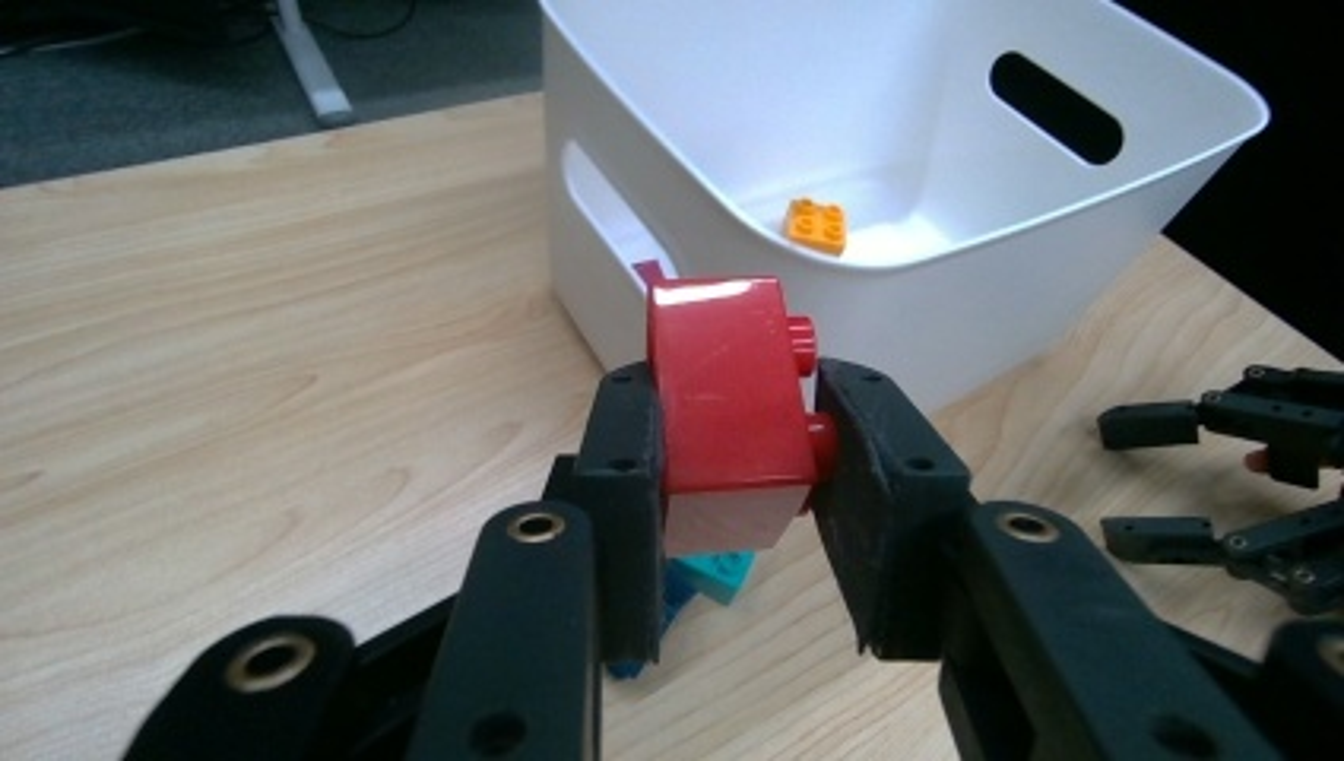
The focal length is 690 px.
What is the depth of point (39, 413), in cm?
27.1
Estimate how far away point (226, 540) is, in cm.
25.3
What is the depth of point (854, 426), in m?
0.087
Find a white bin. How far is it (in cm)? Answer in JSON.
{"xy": [733, 106], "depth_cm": 35.0}
